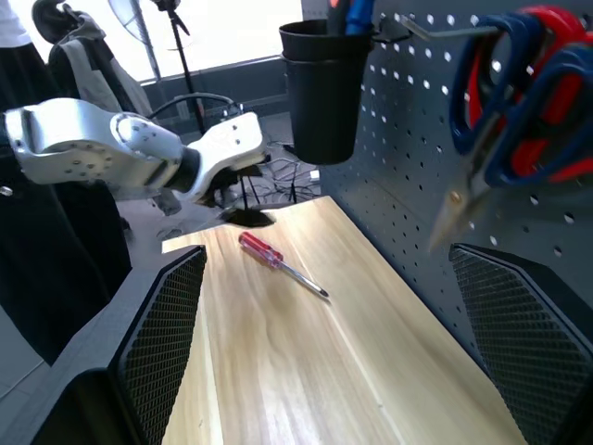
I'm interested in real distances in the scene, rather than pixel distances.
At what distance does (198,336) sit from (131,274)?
357mm

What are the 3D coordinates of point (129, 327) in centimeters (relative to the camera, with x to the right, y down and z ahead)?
(-2.8, 1.8, 6.3)

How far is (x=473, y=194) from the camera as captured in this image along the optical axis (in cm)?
27.1

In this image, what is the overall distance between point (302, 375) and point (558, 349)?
1.027 ft

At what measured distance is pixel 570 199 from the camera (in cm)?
20.0

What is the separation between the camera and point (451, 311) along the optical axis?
35.6 cm

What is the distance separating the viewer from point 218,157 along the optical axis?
357 millimetres

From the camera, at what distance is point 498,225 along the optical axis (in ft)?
0.844

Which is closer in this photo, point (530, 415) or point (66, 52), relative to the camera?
point (530, 415)

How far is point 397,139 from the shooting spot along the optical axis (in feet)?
1.184

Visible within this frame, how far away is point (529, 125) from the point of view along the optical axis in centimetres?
18.1

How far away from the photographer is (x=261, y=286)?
463mm

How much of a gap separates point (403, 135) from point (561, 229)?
170 millimetres

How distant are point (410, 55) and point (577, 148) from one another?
17.0cm

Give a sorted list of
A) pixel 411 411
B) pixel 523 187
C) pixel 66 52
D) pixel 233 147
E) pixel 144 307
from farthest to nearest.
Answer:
pixel 66 52, pixel 233 147, pixel 411 411, pixel 523 187, pixel 144 307

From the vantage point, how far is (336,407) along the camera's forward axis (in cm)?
31.7

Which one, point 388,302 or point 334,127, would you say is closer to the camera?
point 334,127

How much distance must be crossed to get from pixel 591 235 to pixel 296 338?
272 millimetres

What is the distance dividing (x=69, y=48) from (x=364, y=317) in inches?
49.49

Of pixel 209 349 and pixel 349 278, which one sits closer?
pixel 209 349

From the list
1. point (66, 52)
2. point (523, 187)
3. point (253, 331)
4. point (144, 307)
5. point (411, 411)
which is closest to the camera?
point (144, 307)

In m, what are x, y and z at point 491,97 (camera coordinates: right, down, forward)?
(0.106, -0.066, 0.192)

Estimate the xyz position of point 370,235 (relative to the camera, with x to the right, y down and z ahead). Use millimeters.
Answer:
(108, 17, 506)
